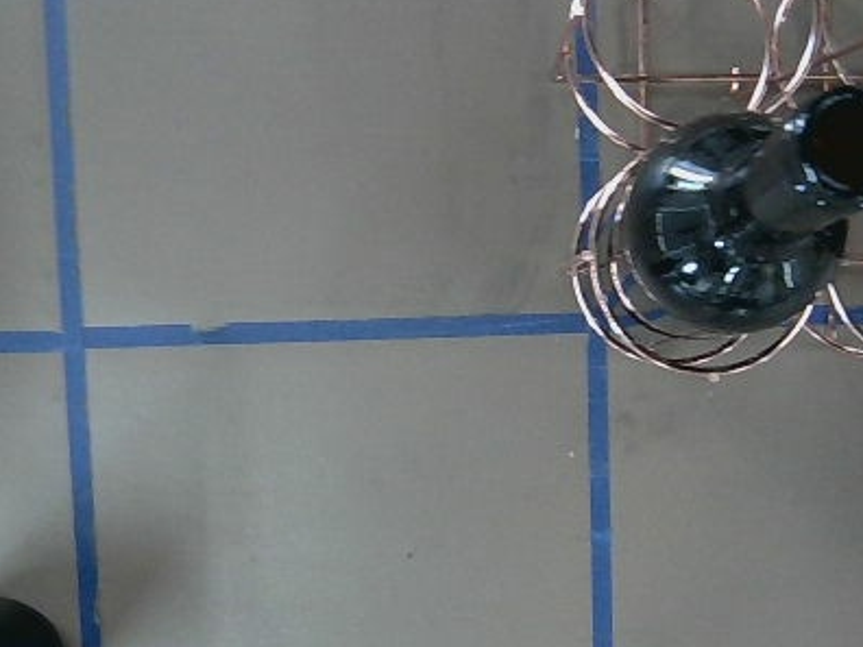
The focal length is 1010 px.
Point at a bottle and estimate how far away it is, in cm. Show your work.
Position in the image: (742, 201)
Edges: (748, 115), (793, 315)
Span in pixels = sqrt((793 - 748)**2 + (315 - 115)**2) = 205 px
Real span ~ 6.3 cm
Depth = focal length * real span / span in pixels = 1010 * 6.3 / 205 = 31.0 cm
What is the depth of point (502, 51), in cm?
46.7
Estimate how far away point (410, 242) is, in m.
0.471
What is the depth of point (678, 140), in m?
0.314
